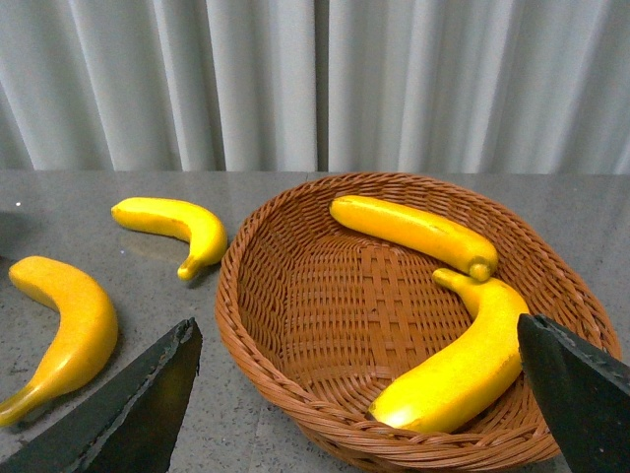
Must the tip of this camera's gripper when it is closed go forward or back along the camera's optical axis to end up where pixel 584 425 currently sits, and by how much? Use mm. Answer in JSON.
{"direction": "back", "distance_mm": 21}

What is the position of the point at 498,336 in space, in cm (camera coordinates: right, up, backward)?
(11.9, -6.2, -25.2)

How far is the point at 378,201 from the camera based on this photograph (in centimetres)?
41.7

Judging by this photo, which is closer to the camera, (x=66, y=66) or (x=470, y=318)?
(x=470, y=318)

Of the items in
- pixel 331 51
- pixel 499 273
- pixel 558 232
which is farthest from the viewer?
pixel 331 51

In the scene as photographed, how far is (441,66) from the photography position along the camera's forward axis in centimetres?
58.9

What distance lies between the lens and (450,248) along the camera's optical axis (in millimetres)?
357

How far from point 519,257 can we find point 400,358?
0.462 feet

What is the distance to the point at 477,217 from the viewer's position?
391mm

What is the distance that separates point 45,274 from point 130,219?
0.430ft

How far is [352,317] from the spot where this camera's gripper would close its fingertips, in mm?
226

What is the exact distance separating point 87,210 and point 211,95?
25.9 cm

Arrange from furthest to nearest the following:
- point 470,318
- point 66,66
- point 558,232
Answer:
1. point 66,66
2. point 558,232
3. point 470,318

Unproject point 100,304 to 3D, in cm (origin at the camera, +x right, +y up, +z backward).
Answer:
(-17.4, -5.1, -31.6)

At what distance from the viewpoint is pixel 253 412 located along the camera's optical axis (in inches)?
10.20

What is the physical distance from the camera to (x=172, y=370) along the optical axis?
0.272 ft

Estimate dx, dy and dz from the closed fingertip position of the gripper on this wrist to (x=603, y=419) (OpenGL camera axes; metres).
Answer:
(0.047, -0.012, 0.026)

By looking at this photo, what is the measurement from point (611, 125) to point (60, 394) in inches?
31.31

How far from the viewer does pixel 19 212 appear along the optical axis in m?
0.53

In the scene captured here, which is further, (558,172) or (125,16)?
(558,172)

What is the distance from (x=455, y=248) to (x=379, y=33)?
38.0cm

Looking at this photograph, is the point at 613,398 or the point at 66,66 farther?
the point at 66,66

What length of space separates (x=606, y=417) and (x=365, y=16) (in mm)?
592

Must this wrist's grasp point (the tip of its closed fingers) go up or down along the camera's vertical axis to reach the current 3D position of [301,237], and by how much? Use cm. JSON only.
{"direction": "up", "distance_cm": 2.6}

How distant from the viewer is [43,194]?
0.58m

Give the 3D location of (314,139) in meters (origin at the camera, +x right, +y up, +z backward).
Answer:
(-0.002, 0.165, -0.635)

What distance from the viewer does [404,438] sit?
17.5 centimetres
